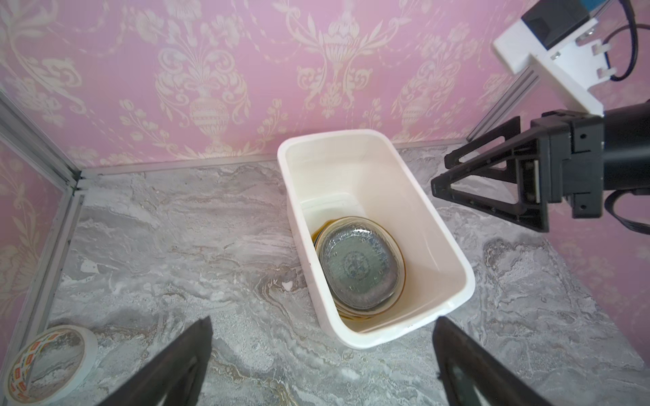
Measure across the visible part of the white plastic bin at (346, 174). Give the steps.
True size ≈ 33.3 cm
Opposite edges: (341, 131), (407, 332)
Size in pixels = √((407 − 341)² + (332 − 131)²) = 212 px
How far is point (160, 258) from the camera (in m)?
0.44
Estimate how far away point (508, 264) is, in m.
0.57
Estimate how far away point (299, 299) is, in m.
0.45
